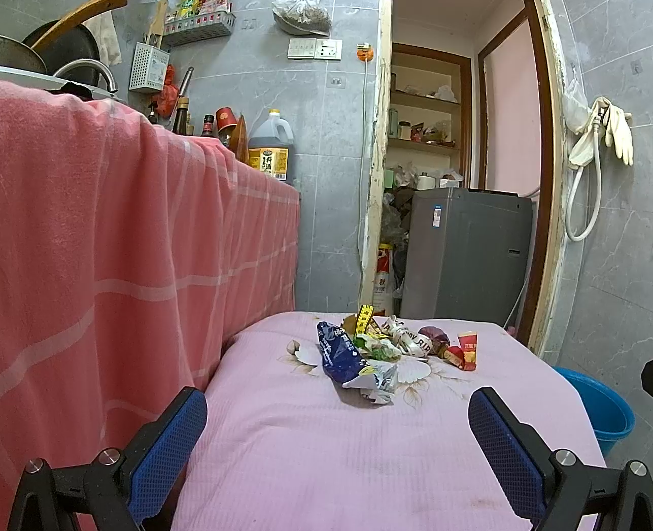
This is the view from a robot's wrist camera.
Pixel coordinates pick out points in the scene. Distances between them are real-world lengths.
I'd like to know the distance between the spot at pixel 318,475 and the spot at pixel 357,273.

79.8 centimetres.

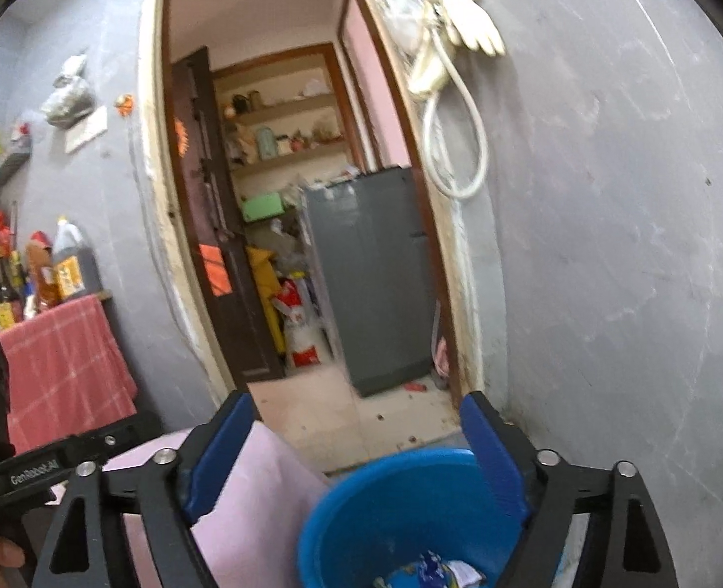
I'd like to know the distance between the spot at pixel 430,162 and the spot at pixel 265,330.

123.6 centimetres.

